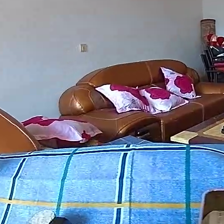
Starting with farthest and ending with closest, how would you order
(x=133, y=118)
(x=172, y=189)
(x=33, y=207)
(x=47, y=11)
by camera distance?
(x=47, y=11), (x=133, y=118), (x=33, y=207), (x=172, y=189)

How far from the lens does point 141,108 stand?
7.470 ft

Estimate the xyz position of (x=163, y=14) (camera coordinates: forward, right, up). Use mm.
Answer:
(3539, 683, 1452)

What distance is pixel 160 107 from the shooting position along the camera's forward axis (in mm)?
2425

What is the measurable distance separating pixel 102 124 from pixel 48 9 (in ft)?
4.51

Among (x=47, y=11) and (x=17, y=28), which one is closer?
(x=17, y=28)

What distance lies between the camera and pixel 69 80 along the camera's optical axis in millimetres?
2684

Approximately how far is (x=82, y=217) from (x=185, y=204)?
121mm

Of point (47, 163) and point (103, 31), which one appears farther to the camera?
point (103, 31)

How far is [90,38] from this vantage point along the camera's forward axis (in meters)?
2.81

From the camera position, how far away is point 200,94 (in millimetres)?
3131

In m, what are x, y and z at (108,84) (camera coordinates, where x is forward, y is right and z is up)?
(2.636, -0.043, 0.282)

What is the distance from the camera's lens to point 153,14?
11.193ft

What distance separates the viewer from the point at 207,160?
0.949 ft

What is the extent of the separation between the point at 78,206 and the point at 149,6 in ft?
11.45

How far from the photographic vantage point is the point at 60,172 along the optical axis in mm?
334

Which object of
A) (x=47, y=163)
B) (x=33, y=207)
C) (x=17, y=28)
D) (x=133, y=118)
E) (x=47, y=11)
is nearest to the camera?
(x=33, y=207)

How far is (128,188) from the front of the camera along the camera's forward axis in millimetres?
292

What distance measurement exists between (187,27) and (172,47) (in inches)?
22.40

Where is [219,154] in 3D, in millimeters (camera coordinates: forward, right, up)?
(295, 133, -52)

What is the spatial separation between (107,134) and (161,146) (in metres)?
1.58

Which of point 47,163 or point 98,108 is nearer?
point 47,163

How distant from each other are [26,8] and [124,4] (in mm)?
1293
